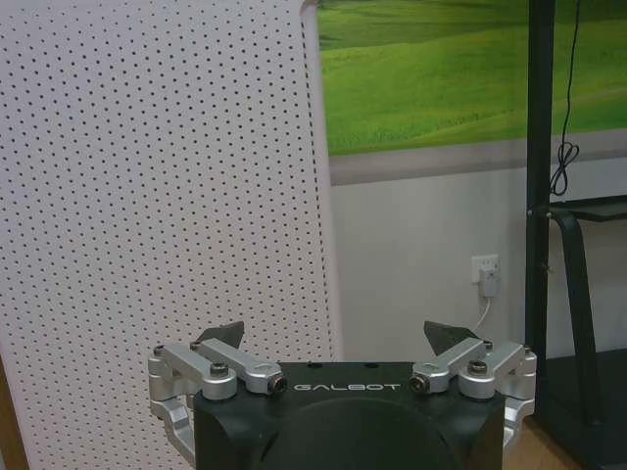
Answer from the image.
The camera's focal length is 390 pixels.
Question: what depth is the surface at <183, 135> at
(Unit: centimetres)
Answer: The surface at <183, 135> sits about 56.7 cm away.

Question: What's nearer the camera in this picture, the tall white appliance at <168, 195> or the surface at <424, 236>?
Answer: The tall white appliance at <168, 195> is closer.

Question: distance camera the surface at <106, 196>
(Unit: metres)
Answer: It's 0.574 m away.

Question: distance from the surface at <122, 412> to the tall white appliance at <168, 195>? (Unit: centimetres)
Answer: Estimated: 37.3 cm.

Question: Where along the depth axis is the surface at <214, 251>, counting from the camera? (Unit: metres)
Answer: The surface at <214, 251> sits about 0.601 m away.

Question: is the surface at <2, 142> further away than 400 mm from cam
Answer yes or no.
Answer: Yes

